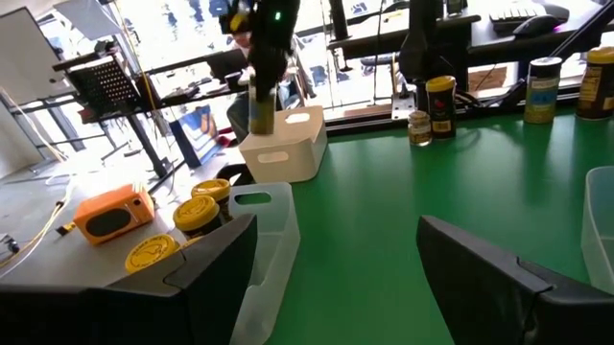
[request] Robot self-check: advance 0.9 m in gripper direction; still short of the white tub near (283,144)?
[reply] No.
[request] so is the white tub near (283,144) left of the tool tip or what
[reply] Yes.
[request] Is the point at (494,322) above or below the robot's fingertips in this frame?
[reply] Below.
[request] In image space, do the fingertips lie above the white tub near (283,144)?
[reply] No.
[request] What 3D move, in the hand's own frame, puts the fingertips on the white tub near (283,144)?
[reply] 0.057 m to the left; 0.077 m down; 0.425 m forward.
